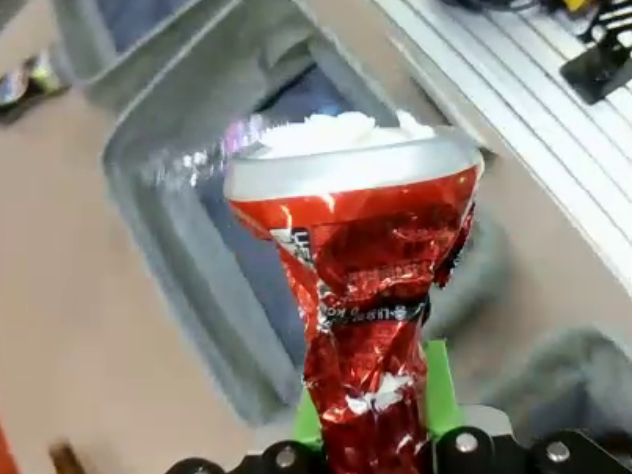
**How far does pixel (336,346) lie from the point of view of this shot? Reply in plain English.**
Measured from the camera, pixel (336,346) is 10.9 centimeters away.

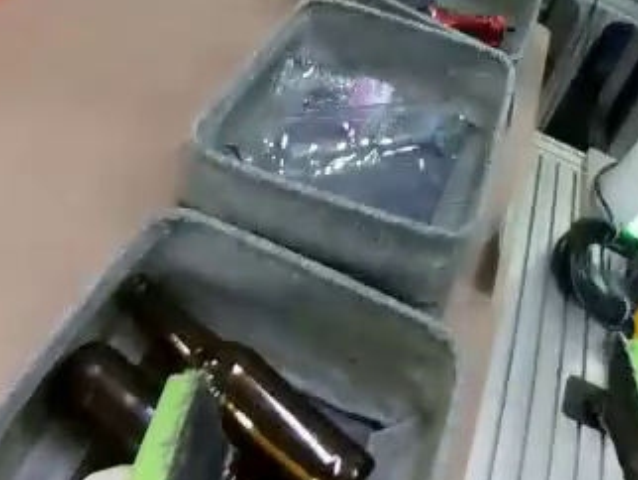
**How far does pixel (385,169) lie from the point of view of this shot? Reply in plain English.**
Measured from the camera, pixel (385,169) is 66.2 centimeters away.

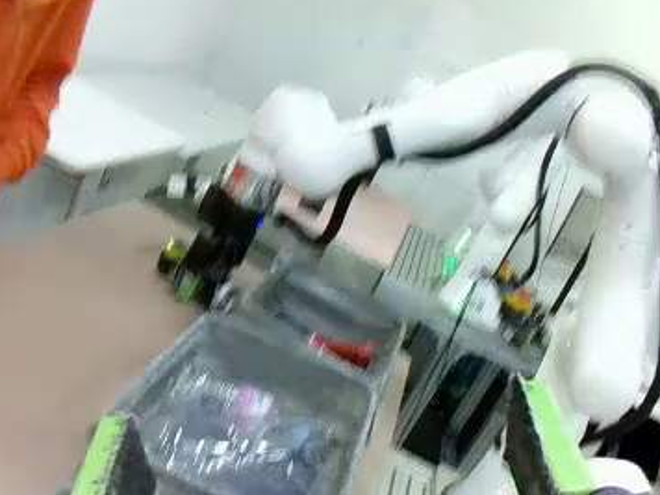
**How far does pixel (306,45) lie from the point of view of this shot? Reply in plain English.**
Measured from the camera, pixel (306,45) is 310.2 centimeters away.

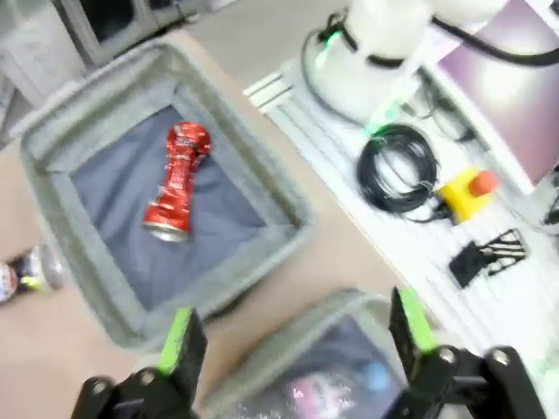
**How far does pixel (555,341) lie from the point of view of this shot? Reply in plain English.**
Measured from the camera, pixel (555,341) is 52.0 centimeters away.

